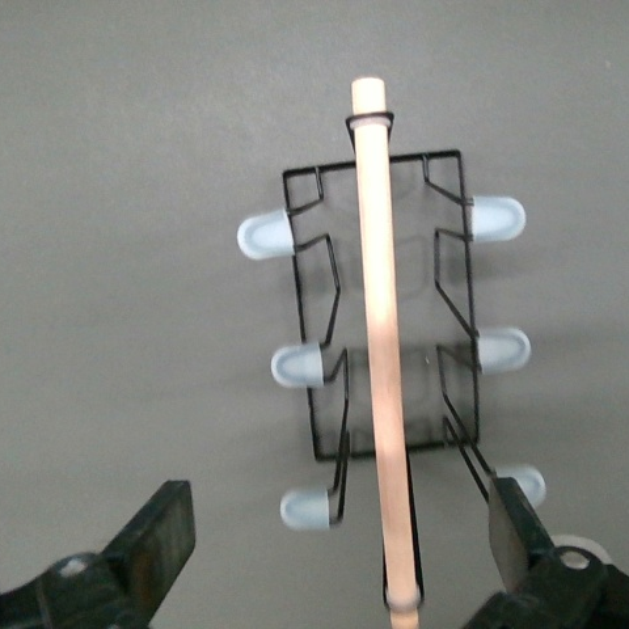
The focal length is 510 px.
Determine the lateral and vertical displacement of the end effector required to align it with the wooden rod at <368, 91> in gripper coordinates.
right: 0.008 m, up: 0.146 m
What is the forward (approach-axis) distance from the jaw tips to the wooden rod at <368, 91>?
0.042 m
